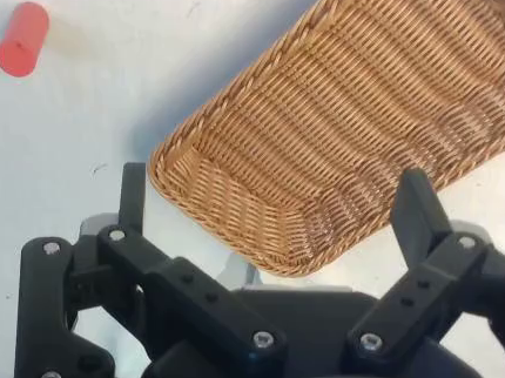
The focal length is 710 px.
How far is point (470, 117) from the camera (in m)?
0.59
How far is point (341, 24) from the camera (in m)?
0.55
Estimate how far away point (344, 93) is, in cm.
58.9
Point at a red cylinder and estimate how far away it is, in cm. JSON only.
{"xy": [21, 44], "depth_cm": 51.4}
